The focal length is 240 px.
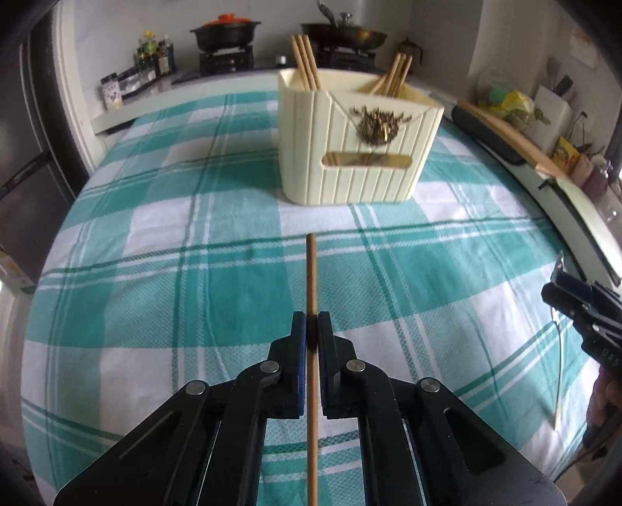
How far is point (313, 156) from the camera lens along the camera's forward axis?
8.14 inches

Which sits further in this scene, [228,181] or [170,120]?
[170,120]

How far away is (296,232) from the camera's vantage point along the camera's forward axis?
0.765 ft

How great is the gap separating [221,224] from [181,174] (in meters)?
0.131

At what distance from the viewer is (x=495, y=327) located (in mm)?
179

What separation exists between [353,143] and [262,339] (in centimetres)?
18.3

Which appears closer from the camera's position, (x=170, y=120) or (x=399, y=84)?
(x=399, y=84)

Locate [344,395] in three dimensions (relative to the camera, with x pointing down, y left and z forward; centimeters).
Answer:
(4.2, -1.1, 6.5)

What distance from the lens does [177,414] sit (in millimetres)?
48

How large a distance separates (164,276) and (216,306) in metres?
0.062

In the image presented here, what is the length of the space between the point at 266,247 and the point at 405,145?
0.554ft

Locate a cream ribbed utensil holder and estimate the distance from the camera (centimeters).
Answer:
(350,144), 20.0 centimeters

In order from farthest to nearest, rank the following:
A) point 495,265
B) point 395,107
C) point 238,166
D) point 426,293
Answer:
point 238,166, point 495,265, point 426,293, point 395,107

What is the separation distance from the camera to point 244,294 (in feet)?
0.622

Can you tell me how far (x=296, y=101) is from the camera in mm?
167

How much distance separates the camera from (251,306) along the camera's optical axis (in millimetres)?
184

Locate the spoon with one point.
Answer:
(559, 373)

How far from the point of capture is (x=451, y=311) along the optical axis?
0.621 feet

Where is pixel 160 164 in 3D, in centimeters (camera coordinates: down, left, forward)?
(-14.5, 23.3, 30.4)

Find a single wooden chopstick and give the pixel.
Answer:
(311, 280)
